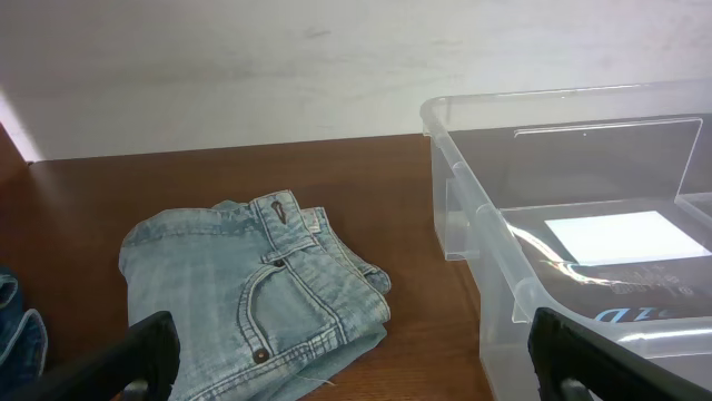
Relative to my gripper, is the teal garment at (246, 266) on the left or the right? left
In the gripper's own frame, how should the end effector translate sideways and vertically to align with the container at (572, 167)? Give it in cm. 22.8 centimeters right, then 6.3 centimeters down
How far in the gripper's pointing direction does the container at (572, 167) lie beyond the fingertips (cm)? 28.7 centimeters
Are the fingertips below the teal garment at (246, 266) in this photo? yes
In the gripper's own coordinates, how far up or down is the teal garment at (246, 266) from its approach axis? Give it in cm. 11.8 centimeters down
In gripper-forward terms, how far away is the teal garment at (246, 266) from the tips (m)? 0.188 meters
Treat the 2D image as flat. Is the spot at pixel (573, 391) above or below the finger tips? below
